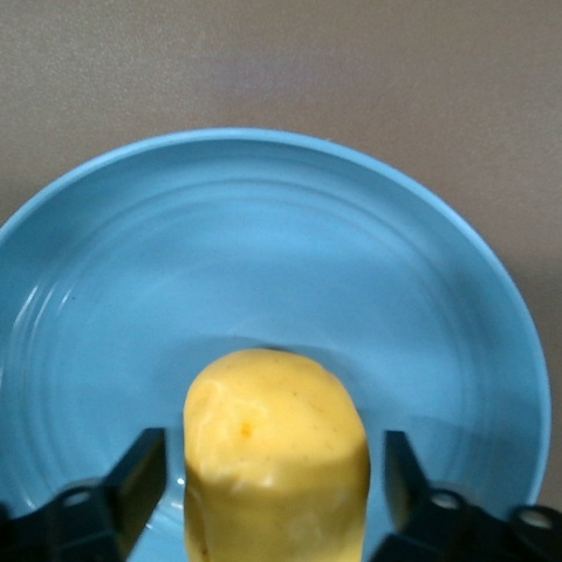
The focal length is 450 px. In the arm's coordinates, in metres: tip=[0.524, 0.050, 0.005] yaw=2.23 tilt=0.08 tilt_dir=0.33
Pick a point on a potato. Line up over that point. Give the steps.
Potato: at (275, 451)
Where the gripper would land: (278, 447)
Gap right in the picture ≈ 0.003 m
Gap up in the picture ≈ 0.020 m
Picture right, in the arm's axes = (cos(yaw), sin(yaw)) = (cos(2.23), sin(2.23)) = (-0.612, 0.790)
Picture up, in the arm's axes = (-sin(yaw), cos(yaw)) = (-0.790, -0.612)
Move = gap right * picture right + gap up * picture up = 0.003 * (-0.612, 0.790) + 0.020 * (-0.790, -0.612) = (-0.018, -0.010) m
New position = tip + move = (0.524, 0.050) + (-0.018, -0.010) = (0.506, 0.040) m
Distance to move = sqrt((-0.018)^2 + (-0.010)^2) = 0.021 m
Lined up before moving (within 0.02 m)? 0.021 >= 0.02, so no
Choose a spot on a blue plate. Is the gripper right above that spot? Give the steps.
Blue plate: at (248, 246)
Where the gripper would land: (278, 447)
Gap right in the picture ≈ -0.008 m
Gap up in the picture ≈ 0.073 m
Picture right, in the arm's axes = (cos(yaw), sin(yaw)) = (cos(2.23), sin(2.23)) = (-0.612, 0.790)
Picture up, in the arm's axes = (-sin(yaw), cos(yaw)) = (-0.790, -0.612)
Move = gap right * picture right + gap up * picture up = -0.008 * (-0.612, 0.790) + 0.073 * (-0.790, -0.612) = (-0.053, -0.051) m
New position = tip + move = (0.524, 0.050) + (-0.053, -0.051) = (0.471, -0.001) m
Distance to move = sqrt((-0.053)^2 + (-0.051)^2) = 0.074 m
Lined up (within 0.02 m)? 0.074 >= 0.02, so no
